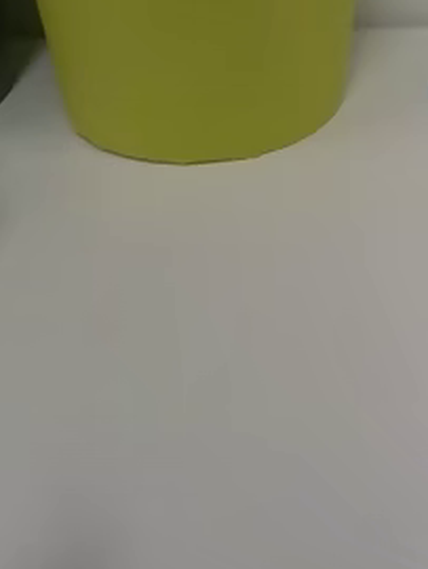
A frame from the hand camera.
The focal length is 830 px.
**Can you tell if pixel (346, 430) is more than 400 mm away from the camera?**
No

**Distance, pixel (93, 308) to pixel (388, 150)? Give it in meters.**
0.168 m

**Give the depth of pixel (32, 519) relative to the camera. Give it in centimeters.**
25.6 cm

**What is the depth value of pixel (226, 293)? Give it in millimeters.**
326 mm

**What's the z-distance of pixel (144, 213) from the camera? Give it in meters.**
0.375 m

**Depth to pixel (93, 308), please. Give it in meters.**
0.327 m

